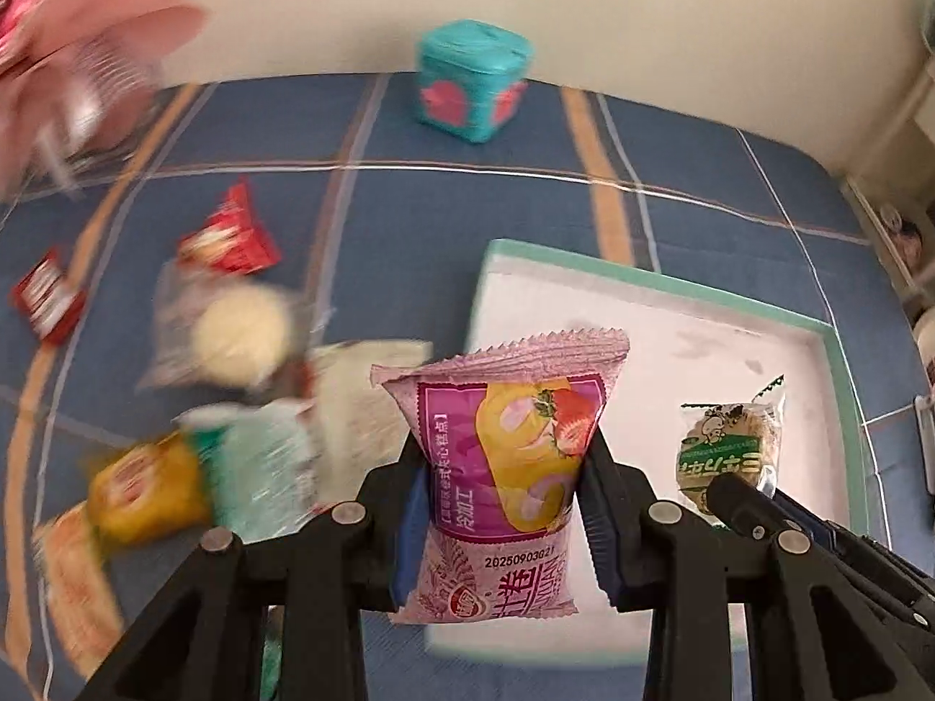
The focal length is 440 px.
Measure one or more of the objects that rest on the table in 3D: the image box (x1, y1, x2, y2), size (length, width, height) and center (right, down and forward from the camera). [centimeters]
- round wrapped pastry: [192, 282, 294, 389]; [5.4, 5.2, 4.4]; [-12.1, -0.1, 22.5] cm

